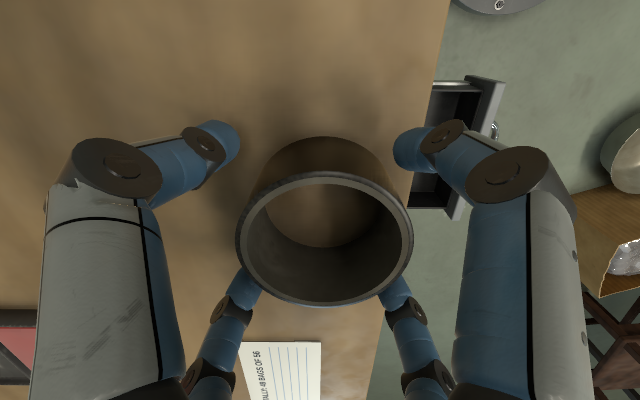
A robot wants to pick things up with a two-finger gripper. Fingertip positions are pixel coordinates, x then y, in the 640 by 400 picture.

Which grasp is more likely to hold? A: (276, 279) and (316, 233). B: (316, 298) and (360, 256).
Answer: A

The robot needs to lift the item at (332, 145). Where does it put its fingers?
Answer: [[230, 215], [284, 214]]

